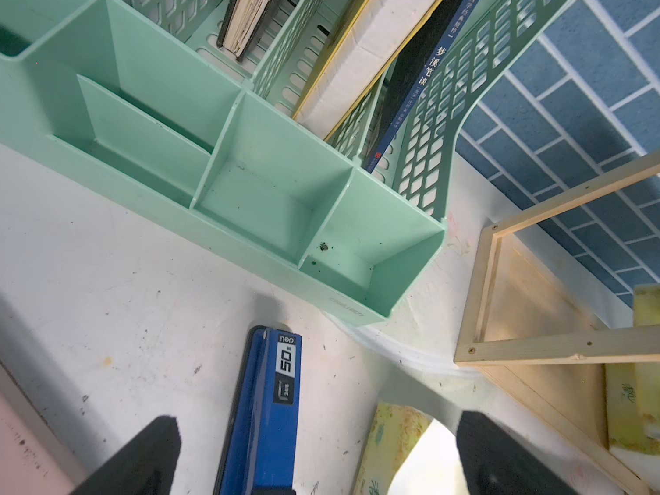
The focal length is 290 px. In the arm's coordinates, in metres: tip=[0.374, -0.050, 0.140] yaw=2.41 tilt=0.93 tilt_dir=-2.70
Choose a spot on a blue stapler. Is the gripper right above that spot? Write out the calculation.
Blue stapler: pixel (266, 405)
Spot straight below the gripper: (230, 394)
Offset right in the picture ≈ 0.011 m
Offset up in the picture ≈ -0.003 m
Picture right, in the arm's axes = (cos(yaw), sin(yaw)) = (cos(2.41), sin(2.41)) = (-0.744, 0.668)
Picture up, in the arm's axes = (-sin(yaw), cos(yaw)) = (-0.668, -0.744)
Move = offset right × picture right + offset up × picture up = 0.011 × (-0.744, 0.668) + (-0.003) × (-0.668, -0.744) = (-0.006, 0.010) m
Goal = tip + move = (0.374, -0.050) + (-0.006, 0.010) = (0.368, -0.040) m
Distance to move = √((-0.006)² + 0.010²) = 0.012 m
Lined up (within 0.02 m)? 0.012 < 0.02, so yes
